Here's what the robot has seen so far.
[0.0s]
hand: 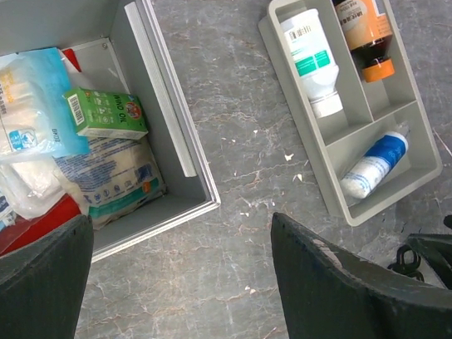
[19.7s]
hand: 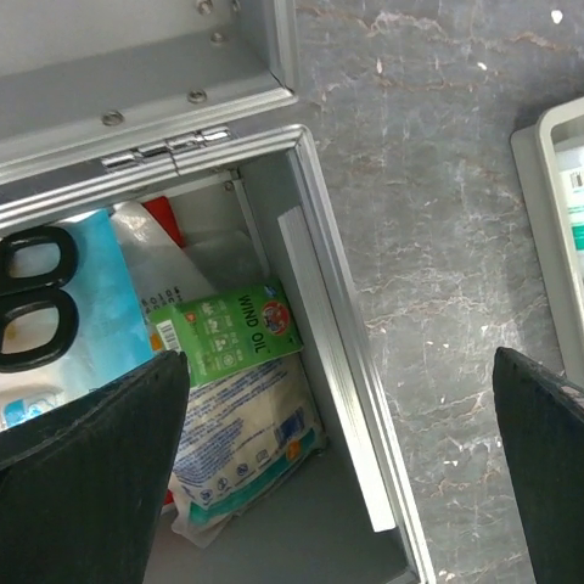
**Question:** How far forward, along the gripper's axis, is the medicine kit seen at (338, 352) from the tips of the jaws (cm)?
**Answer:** around 0.9 centimetres

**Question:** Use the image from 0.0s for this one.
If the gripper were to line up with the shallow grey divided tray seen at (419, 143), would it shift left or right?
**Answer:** right

